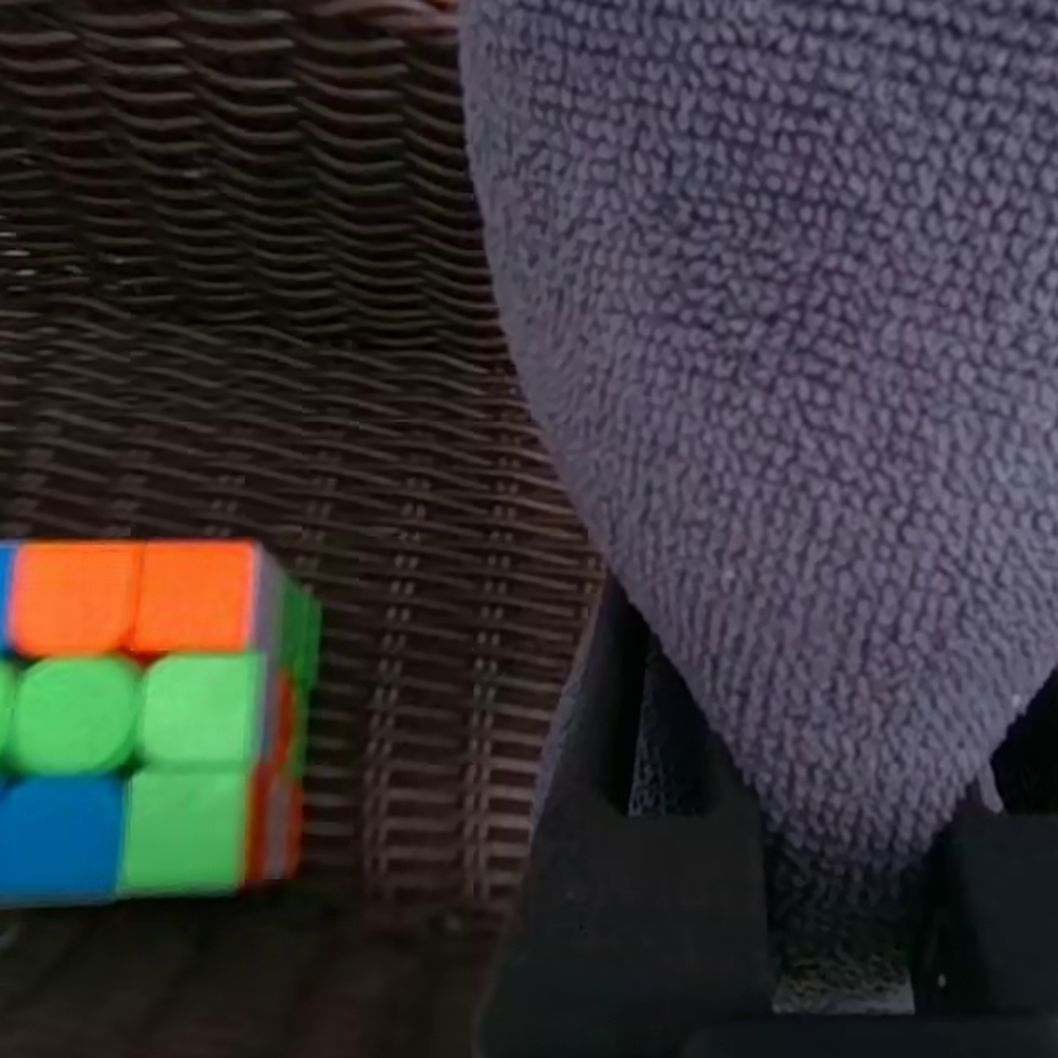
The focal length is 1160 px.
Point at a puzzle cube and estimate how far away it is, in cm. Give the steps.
Position in the image: (102, 665)
Edges: (87, 543), (89, 902)
Apparent size = sqrt((89 - 87)^2 + (902 - 543)^2) = 359 px
True size ≈ 5.6 cm
Depth = focal length * true size / apparent size = 1160 * 5.6 / 359 = 18.1 cm
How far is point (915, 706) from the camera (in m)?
0.085
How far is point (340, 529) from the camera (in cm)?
26.1
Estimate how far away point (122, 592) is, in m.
0.185
